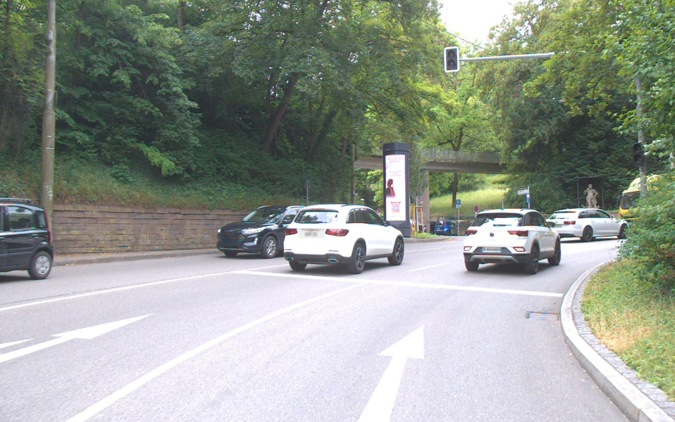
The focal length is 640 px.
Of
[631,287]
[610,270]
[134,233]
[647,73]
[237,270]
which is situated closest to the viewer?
[647,73]

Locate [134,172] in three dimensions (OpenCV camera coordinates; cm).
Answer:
(-786, -142, 2467)

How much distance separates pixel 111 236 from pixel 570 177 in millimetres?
41856

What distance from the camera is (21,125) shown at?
20434 millimetres

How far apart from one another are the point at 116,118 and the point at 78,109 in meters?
1.45

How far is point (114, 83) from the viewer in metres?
21.6

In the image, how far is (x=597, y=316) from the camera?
26.7 ft

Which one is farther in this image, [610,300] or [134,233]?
[134,233]

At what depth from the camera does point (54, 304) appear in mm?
9613

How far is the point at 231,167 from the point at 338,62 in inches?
264

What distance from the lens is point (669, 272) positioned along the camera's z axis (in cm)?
700

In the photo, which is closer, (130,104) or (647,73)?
(647,73)

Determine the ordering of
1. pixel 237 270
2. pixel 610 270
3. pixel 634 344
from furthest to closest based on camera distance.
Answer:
pixel 237 270, pixel 610 270, pixel 634 344

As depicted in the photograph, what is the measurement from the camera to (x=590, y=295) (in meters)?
10.9

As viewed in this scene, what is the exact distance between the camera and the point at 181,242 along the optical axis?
81.3 ft

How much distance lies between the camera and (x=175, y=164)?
24.5 metres

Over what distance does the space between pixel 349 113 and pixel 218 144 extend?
6556 mm

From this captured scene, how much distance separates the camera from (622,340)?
6.88 m

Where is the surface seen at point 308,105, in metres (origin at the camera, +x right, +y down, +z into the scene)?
(-1.79, -6.25, 39.65)

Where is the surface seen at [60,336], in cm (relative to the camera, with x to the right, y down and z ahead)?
(-316, 136, 727)

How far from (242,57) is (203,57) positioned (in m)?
1.47

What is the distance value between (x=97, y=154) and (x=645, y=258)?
1928 centimetres

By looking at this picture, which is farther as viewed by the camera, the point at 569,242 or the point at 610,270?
the point at 569,242
